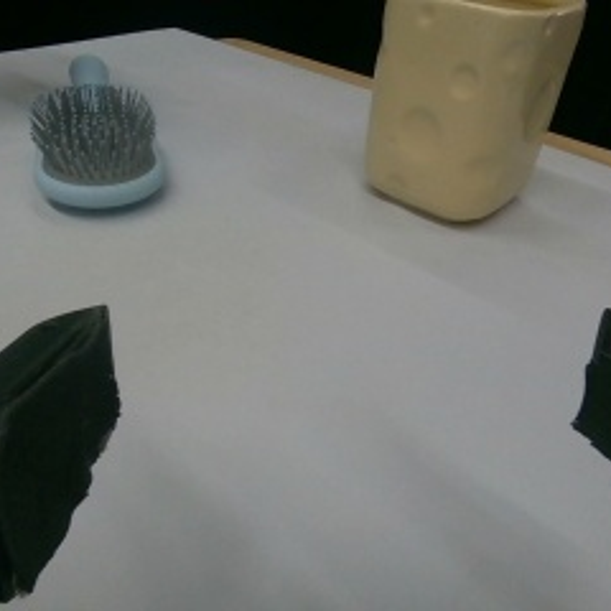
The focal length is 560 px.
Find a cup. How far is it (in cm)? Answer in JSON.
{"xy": [474, 54], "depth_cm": 25.7}
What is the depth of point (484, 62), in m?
0.257
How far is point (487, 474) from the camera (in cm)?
18.0
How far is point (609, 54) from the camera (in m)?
1.455
